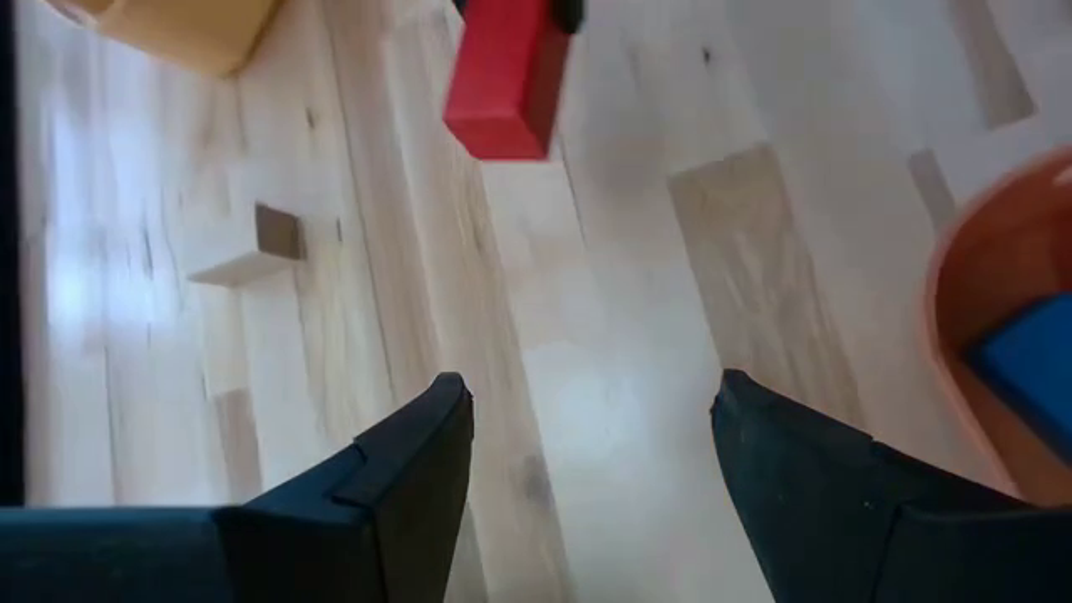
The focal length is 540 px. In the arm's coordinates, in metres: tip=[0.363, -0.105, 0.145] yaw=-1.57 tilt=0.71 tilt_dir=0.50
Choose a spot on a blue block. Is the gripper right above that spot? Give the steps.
Blue block: pixel (1022, 359)
Spot straight below the gripper: (686, 427)
Gap right in the picture ≈ 0.107 m
Gap up in the picture ≈ 0.017 m
Picture right, in the arm's axes = (cos(yaw), sin(yaw)) = (cos(-1.57), sin(-1.57)) = (0.001, -1.000)
Picture up, in the arm's axes = (-sin(yaw), cos(yaw)) = (1.000, 0.001)
Move = gap right × picture right + gap up × picture up = 0.107 × (0.001, -1.000) + 0.017 × (1.000, 0.001) = (0.017, -0.107) m
New position = tip + move = (0.363, -0.105) + (0.017, -0.107) = (0.380, -0.212) m
Distance to move = √(0.017² + (-0.107)²) = 0.108 m
Lined up (within 0.02 m)? 0.108 ≥ 0.02, so no
